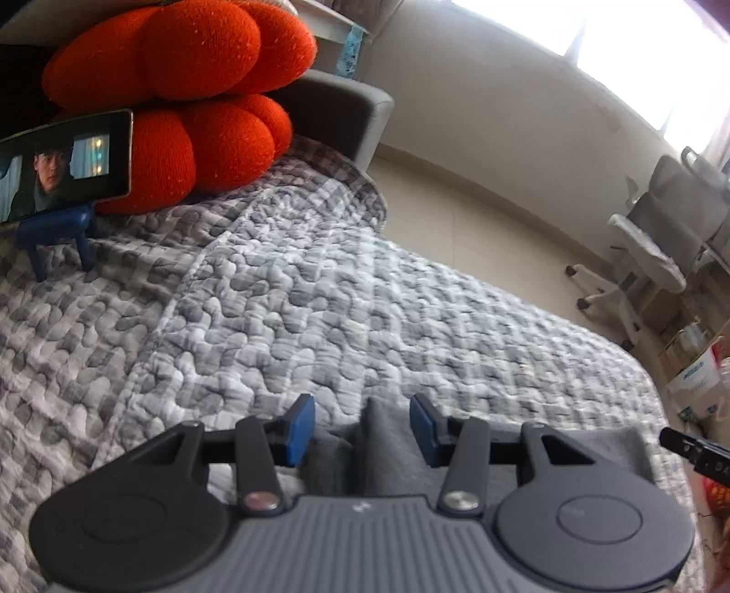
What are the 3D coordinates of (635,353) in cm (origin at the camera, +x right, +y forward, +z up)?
(143.0, 134.6, -17.0)

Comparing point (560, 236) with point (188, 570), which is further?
point (560, 236)

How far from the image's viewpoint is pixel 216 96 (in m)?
0.317

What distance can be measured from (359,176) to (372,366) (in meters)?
0.393

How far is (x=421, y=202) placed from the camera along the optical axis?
1609mm

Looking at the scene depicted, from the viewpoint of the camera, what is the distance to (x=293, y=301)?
250 mm

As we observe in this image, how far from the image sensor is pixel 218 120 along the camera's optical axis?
0.989 feet

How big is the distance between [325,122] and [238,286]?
1.216 feet

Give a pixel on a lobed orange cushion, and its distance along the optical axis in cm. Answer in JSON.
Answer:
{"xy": [182, 68], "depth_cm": 21.6}

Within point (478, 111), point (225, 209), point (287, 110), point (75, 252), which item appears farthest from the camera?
point (478, 111)

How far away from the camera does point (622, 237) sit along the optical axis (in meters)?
1.163

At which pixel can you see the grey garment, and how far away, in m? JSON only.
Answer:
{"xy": [614, 447], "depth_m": 0.216}

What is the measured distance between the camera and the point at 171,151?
0.865 ft

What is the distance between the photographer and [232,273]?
0.247 meters

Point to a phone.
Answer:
(63, 164)

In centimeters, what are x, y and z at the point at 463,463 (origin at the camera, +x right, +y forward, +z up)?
(2.4, 7.3, -3.3)

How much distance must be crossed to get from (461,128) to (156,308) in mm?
1968

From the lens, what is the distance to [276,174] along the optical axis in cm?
42.7

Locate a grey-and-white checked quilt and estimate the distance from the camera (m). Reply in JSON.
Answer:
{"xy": [319, 297], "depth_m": 0.260}

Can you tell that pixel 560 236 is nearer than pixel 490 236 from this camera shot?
No

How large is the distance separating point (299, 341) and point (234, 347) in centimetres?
4.4

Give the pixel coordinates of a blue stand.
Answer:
(54, 232)
